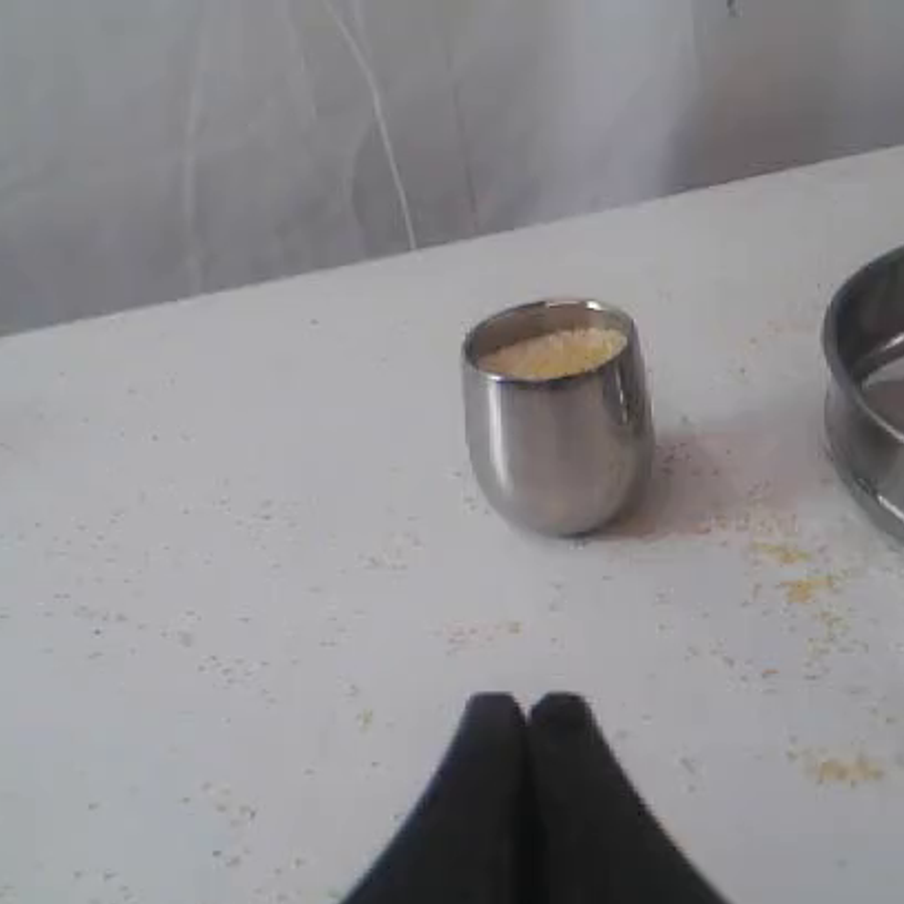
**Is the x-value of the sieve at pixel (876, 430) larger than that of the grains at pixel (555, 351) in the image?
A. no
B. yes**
B. yes

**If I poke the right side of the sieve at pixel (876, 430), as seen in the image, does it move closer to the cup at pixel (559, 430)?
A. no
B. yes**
B. yes

